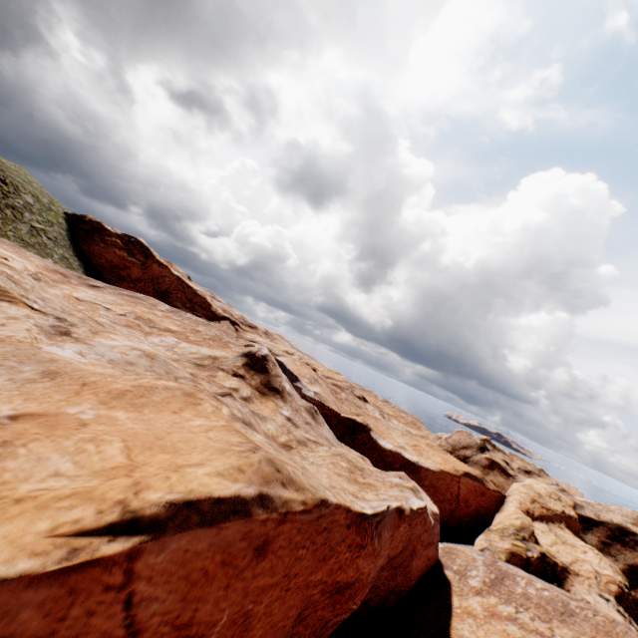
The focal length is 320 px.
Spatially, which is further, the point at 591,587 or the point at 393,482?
the point at 591,587

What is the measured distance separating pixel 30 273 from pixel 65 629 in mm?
28541

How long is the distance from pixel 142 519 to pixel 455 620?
60.3 feet

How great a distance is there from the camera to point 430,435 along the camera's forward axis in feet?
197

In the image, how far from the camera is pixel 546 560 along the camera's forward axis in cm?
2405

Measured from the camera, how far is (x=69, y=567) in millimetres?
4199

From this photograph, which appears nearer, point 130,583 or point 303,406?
point 130,583

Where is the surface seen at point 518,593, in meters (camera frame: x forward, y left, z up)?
(16.92, -10.60, -14.57)

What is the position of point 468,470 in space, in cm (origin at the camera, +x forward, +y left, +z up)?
(3153, -1473, -1493)

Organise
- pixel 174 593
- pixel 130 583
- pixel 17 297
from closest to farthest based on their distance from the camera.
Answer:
pixel 130 583
pixel 174 593
pixel 17 297

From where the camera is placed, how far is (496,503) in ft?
101

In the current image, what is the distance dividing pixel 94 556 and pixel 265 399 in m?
17.4

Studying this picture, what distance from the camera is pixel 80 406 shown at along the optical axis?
786 centimetres

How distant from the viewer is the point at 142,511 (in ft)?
16.9

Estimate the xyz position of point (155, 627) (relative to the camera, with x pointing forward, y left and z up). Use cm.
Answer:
(503, 259, -487)

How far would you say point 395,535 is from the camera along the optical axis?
41.4 ft

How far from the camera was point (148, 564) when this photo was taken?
15.9ft

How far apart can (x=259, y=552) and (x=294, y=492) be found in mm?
1397

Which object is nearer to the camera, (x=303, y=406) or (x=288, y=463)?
(x=288, y=463)

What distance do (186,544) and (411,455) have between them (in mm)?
29380

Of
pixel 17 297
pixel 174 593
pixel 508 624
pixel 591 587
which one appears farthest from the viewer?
pixel 591 587

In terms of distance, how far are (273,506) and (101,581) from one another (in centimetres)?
326

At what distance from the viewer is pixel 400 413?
65.1 metres
